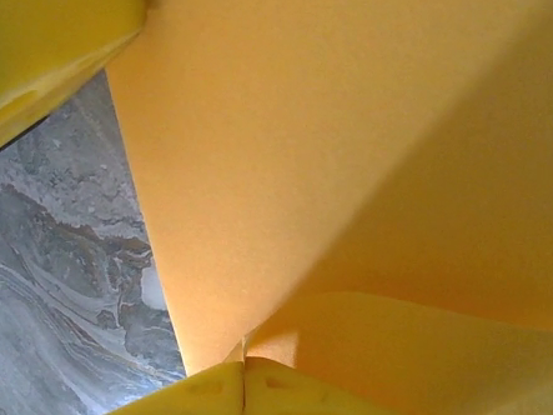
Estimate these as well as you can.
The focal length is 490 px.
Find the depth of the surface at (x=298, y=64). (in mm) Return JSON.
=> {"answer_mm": 78}
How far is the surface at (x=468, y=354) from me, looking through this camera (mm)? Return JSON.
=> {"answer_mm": 82}
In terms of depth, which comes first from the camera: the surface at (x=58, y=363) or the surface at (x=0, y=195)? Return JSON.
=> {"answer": "surface at (x=0, y=195)"}
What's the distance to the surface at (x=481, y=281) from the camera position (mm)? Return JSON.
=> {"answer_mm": 76}
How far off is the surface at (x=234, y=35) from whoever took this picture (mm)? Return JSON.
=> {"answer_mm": 82}
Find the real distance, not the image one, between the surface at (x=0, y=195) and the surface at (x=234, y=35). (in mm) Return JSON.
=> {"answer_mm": 105}
